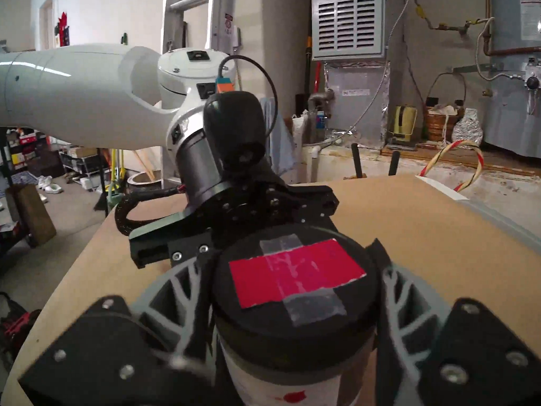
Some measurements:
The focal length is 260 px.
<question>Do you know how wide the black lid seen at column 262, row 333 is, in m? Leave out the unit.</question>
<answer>0.061</answer>
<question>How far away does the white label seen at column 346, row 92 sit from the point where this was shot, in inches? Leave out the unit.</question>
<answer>54.8</answer>
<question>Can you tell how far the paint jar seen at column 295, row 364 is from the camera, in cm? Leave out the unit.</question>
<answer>8.0</answer>
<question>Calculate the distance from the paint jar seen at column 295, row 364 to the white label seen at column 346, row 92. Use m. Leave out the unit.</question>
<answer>1.478</answer>
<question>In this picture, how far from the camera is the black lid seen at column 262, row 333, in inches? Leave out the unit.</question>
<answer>3.0</answer>
